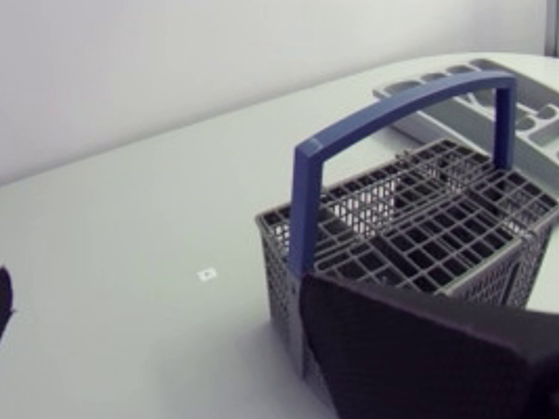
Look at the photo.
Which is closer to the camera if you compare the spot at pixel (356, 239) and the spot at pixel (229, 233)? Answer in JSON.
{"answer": "spot at pixel (356, 239)"}
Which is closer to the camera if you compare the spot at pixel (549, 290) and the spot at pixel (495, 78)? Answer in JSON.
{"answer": "spot at pixel (495, 78)"}
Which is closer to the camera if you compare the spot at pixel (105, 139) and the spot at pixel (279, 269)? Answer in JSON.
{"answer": "spot at pixel (279, 269)"}
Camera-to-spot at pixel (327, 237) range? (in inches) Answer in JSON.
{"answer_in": 13.6}
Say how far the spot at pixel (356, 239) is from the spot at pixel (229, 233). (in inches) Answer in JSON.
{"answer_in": 9.6}
